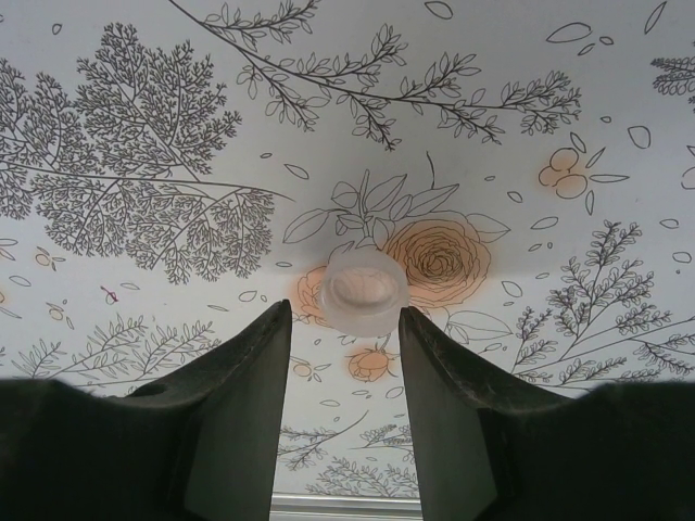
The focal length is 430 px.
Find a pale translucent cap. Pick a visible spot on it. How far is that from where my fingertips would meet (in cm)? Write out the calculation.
Where the fingertips would meet: at (344, 313), depth ≈ 14.9 cm
Pale translucent cap: at (363, 297), depth ≈ 16.6 cm
Ahead = object depth − fingertip depth = 16.6 − 14.9 = 1.7 cm
Right of the fingertips ≈ 0.7 cm
Down from the fingertips ≈ -0.4 cm
Total distance = √(ahead² + right² + down²) = √(1.7² + 0.7² + (-0.4)²) = 1.9 cm
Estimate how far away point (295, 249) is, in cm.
15.8
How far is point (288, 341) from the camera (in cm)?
14.1
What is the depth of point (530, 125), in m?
0.129
